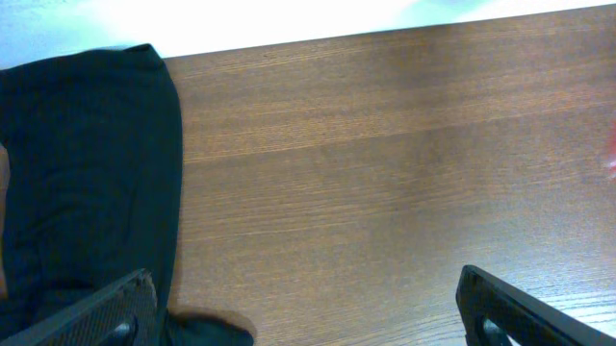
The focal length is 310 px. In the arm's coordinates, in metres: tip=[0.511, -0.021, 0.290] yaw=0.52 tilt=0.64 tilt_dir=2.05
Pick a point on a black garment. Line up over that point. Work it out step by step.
Black garment: pixel (90, 121)
Spot straight below the gripper: (300, 243)
Gap right in the picture ~ -0.269 m
Gap up in the picture ~ 0.148 m
Picture right, in the arm's axes = (cos(yaw), sin(yaw)) = (cos(0.52), sin(0.52)) = (0.868, 0.497)
Picture up, in the arm's axes = (-sin(yaw), cos(yaw)) = (-0.497, 0.868)
Move = gap right * picture right + gap up * picture up = -0.269 * (0.868, 0.497) + 0.148 * (-0.497, 0.868) = (-0.307, -0.005) m
New position = tip + move = (0.511, -0.021) + (-0.307, -0.005) = (0.204, -0.026) m
Length of the move = sqrt((-0.307)**2 + (-0.005)**2) = 0.307 m
Already lined up (within 0.02 m)? 0.307 >= 0.02, so no
